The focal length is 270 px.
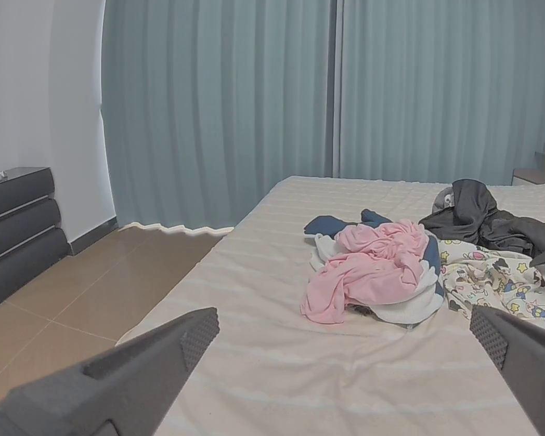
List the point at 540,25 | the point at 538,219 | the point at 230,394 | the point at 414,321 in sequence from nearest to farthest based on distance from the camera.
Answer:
the point at 230,394 < the point at 414,321 < the point at 538,219 < the point at 540,25

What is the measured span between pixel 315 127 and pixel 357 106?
0.918 ft

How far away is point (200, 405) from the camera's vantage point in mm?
340

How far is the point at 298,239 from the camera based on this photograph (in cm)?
80.6

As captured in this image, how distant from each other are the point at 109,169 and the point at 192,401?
78.26 inches

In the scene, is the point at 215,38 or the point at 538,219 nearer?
the point at 538,219

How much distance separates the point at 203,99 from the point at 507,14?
6.906 ft

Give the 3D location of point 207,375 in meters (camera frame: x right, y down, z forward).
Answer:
(-0.106, 0.236, 0.389)

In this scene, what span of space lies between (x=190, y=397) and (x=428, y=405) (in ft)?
1.052

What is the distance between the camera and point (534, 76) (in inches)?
43.16

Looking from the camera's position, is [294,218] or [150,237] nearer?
[294,218]

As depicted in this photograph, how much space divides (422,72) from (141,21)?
1.864 meters

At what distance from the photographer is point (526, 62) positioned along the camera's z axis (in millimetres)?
1077

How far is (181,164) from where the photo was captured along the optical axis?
5.894 feet

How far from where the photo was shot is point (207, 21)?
1.410m

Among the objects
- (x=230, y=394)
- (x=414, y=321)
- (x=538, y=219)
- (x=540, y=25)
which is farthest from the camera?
(x=540, y=25)

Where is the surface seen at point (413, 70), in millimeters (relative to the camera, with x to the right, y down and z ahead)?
(810, -881, 1294)

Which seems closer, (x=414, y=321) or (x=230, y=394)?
(x=230, y=394)

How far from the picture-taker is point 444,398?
0.288 m

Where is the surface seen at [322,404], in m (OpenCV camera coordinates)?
(0.053, 0.253, 0.327)

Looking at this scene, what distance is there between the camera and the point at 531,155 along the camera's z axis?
1.337 m

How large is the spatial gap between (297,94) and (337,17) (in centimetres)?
52.2

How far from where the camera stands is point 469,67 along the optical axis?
3.928 feet
